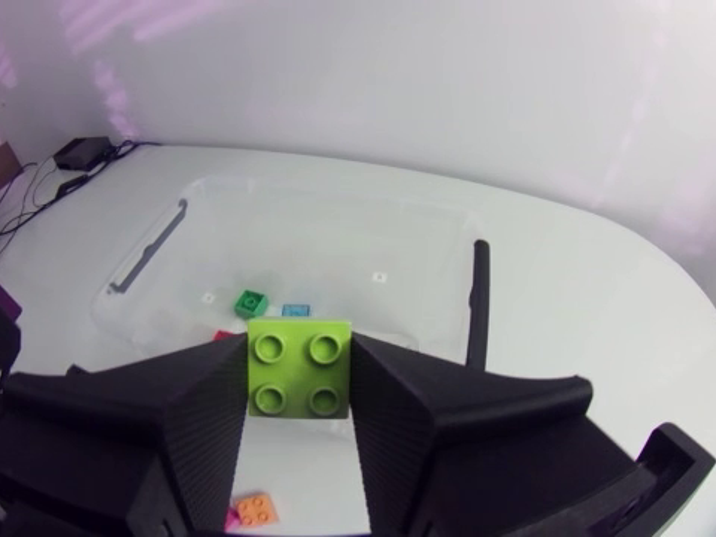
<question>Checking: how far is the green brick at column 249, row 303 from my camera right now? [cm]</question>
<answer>40 cm</answer>
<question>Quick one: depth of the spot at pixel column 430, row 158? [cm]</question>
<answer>60 cm</answer>
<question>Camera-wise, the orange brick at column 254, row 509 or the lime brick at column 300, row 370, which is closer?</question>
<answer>the lime brick</answer>
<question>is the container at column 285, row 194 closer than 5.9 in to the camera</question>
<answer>no</answer>
